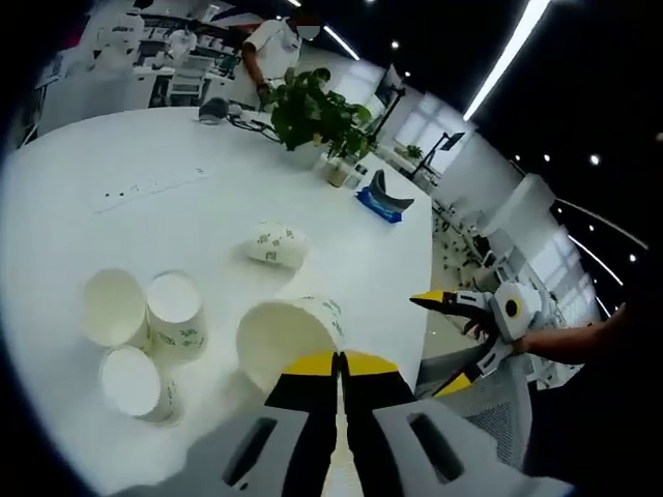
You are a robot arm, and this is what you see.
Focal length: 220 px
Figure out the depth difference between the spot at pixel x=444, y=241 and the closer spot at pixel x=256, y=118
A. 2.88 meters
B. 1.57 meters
A
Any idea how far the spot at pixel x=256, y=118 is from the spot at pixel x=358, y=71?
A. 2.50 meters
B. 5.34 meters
B
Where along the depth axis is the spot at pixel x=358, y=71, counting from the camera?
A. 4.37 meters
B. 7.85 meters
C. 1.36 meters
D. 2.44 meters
A
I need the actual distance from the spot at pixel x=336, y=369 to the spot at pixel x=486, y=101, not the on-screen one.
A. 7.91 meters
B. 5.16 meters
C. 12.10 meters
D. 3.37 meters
B
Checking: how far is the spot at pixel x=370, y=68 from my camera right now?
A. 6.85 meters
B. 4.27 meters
B
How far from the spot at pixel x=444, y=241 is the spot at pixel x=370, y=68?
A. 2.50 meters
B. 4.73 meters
B
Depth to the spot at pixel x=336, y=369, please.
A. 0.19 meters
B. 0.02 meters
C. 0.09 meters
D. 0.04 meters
C
